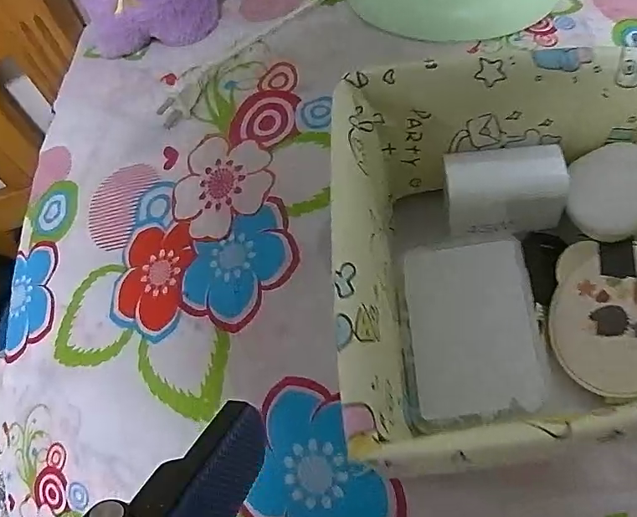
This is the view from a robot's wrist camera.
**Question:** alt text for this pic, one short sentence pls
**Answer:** A pale yellow doodle-print box holding several small items sits on a bright floral cloth.

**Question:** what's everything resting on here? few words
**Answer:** A white cloth with colourful flowers

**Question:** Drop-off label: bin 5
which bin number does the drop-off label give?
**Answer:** The label gives bin 5.

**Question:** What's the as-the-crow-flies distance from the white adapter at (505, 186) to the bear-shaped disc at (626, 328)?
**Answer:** 84 millimetres

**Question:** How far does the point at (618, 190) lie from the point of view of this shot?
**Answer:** 205 millimetres

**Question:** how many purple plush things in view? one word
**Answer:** One

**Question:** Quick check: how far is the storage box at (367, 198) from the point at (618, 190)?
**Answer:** 119 millimetres

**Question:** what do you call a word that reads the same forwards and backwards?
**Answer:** A palindrome

